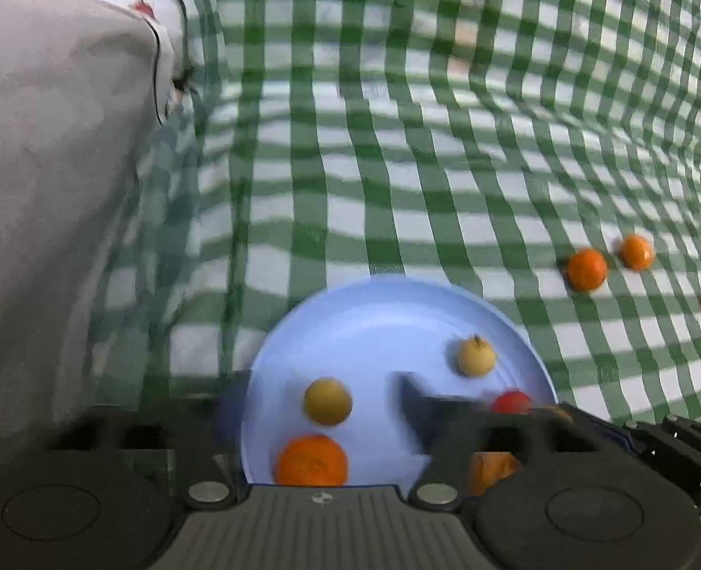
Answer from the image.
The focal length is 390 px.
Q: I'd like the distance from the camera to the spot at <327, 219>.
A: 11.5 inches
Q: I'd like the distance from the camera to the yellow-brown fruit at pixel <327, 400>.
A: 7.8 inches
Q: I'd like the distance from the camera to the spot at <286, 254>.
A: 10.4 inches
Q: I'd like the distance from the camera to the spot at <112, 33>.
A: 8.7 inches
Q: I'd like the distance from the camera to the spot at <508, 323>.
A: 9.7 inches
Q: I'd like the distance from the camera to the spot at <296, 454>.
A: 7.0 inches
Q: What's the distance between the spot at <286, 254> and the yellow-brown fruit at pixel <327, 400>?
A: 4.3 inches
Q: How much distance separates the camera from the spot at <109, 67>?
A: 8.9 inches
